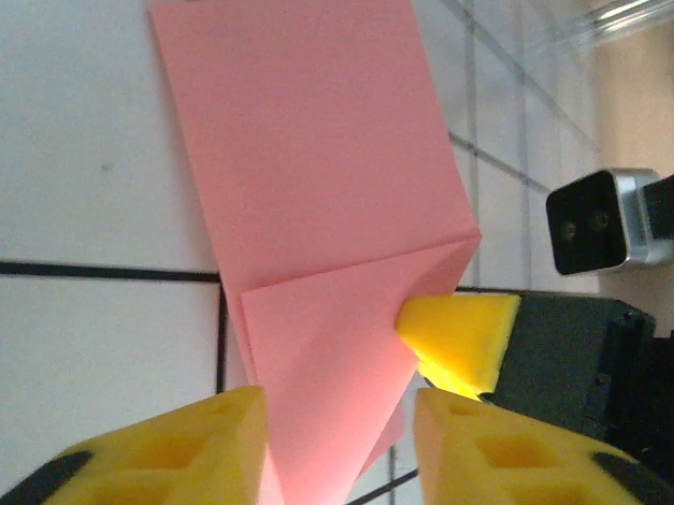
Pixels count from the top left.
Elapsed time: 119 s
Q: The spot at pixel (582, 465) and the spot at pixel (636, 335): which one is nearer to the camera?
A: The spot at pixel (582, 465).
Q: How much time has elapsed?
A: 119 s
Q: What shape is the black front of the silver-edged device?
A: Square with rounded corners
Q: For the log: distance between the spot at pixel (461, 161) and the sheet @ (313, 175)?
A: 16.2 centimeters.
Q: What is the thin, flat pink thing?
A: A folded sheet
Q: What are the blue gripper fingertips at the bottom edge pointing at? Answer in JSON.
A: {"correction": "the fingertips at the bottom edge are yellow, not blue", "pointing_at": "the folded sheet"}
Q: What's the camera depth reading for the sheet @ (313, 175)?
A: 16.2 centimeters.
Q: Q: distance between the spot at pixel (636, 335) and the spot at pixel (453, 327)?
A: 6.3 centimeters.
